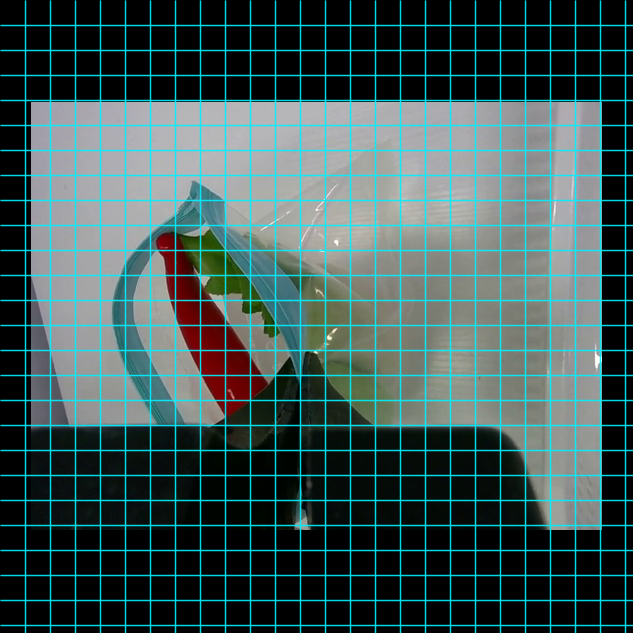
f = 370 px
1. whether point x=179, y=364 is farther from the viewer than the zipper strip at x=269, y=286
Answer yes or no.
yes
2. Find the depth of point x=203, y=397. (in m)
Depth: 0.416 m.
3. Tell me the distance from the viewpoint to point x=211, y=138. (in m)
Roughly 0.335 m from the viewpoint.
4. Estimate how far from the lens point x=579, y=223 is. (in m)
Around 0.216 m.
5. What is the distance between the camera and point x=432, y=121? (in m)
Close to 0.243 m.
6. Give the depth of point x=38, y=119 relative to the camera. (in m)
It's 0.457 m away.
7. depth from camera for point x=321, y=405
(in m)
Looks like 0.091 m.
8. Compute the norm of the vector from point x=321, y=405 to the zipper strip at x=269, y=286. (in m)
Around 0.056 m.
